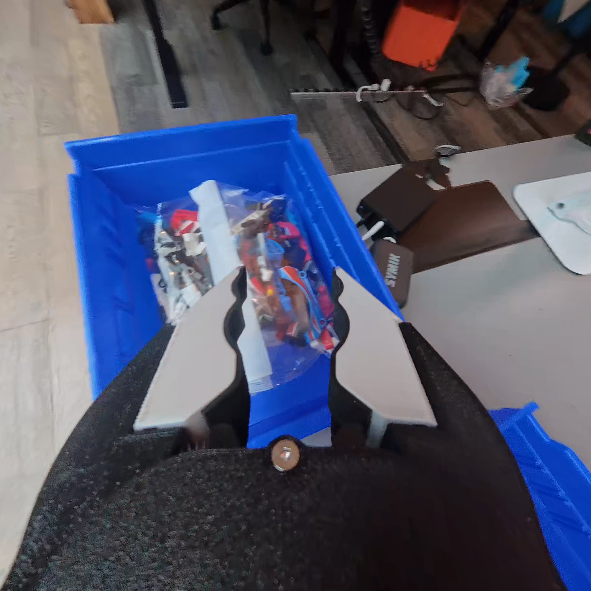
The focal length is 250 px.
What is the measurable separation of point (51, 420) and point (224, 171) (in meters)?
0.980

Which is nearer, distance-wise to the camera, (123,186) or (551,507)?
(551,507)

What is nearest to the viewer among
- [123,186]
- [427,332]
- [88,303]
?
[88,303]

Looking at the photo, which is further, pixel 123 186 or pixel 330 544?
pixel 123 186

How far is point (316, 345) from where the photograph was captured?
218mm

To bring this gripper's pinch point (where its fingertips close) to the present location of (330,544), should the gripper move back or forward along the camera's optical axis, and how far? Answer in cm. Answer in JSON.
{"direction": "back", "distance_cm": 11.2}

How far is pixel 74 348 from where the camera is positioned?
0.843 meters

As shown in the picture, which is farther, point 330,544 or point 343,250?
point 343,250

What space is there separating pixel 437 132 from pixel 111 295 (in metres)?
1.971

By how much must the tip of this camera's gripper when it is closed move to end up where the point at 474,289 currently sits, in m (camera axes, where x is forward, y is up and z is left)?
(0.181, -0.006, -0.242)

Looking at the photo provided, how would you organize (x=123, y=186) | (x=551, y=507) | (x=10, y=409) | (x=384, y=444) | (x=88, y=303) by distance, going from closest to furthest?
(x=384, y=444) → (x=88, y=303) → (x=551, y=507) → (x=123, y=186) → (x=10, y=409)

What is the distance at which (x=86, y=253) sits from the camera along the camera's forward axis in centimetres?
18.2

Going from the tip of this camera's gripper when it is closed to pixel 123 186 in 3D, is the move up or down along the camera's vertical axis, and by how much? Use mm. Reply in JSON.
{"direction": "up", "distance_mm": 99}

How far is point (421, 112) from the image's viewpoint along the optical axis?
1588 mm

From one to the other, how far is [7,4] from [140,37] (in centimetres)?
74.0

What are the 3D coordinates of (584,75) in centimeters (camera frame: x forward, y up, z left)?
(201.8, 179.3, -234.9)

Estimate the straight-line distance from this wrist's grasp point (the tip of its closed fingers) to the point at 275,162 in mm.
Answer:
206

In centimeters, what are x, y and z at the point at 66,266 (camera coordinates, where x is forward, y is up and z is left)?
(93.7, 11.1, 86.6)

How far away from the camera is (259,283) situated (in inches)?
8.68

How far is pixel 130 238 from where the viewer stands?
0.253 m

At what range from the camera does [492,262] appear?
354 millimetres

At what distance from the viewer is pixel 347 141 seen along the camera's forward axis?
1412 mm

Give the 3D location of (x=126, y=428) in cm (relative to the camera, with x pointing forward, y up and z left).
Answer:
(6.0, -3.2, 4.1)

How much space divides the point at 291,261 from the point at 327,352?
9.4 cm

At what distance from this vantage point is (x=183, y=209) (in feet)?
0.886

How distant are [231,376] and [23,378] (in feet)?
3.748

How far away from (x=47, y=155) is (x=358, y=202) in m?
1.479
